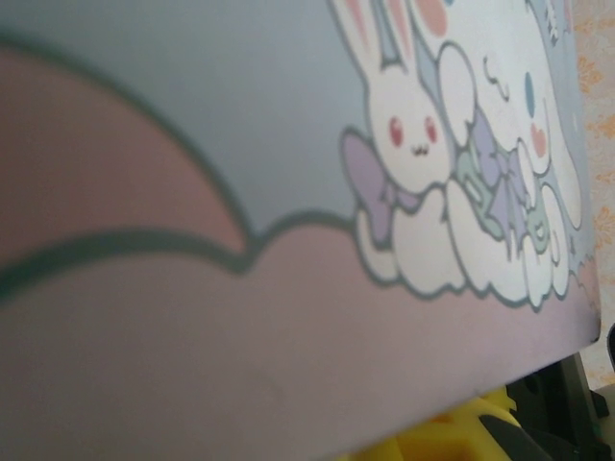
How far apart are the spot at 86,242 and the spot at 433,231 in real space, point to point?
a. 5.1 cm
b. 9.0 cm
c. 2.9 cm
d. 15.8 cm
a.

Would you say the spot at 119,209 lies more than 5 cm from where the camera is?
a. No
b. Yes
a.

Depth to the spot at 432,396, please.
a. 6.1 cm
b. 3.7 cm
a.

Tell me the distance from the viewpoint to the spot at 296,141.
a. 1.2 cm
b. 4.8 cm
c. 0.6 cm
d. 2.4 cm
b.

